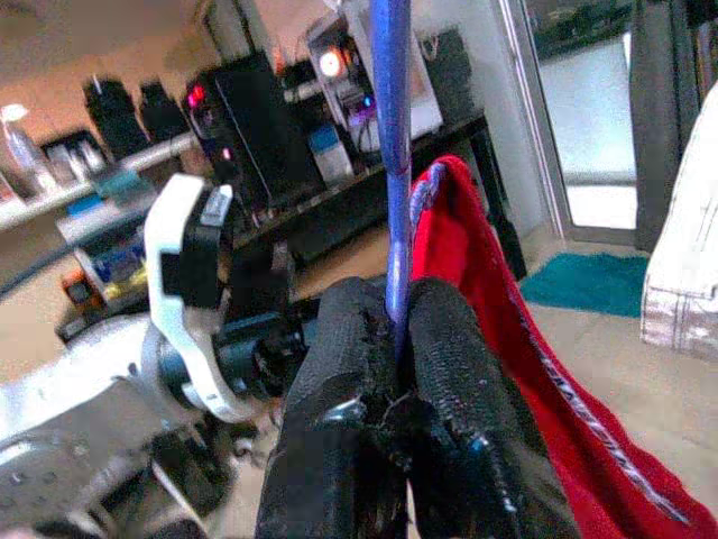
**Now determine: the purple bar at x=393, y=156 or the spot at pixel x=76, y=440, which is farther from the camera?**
The spot at pixel x=76, y=440

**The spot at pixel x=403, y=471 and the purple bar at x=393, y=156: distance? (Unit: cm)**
4.4 cm

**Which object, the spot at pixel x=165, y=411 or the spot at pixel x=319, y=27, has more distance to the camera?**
The spot at pixel x=319, y=27

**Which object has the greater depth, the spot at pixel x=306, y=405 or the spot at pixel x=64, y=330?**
The spot at pixel x=64, y=330

